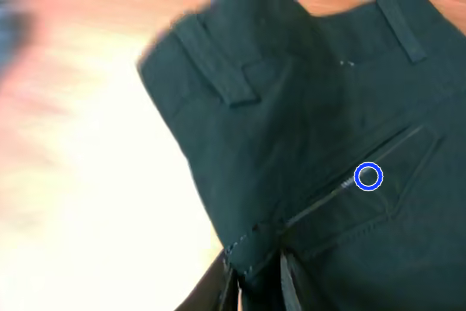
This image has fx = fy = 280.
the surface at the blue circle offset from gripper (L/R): 74 millimeters right
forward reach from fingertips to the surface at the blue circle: 102 millimeters
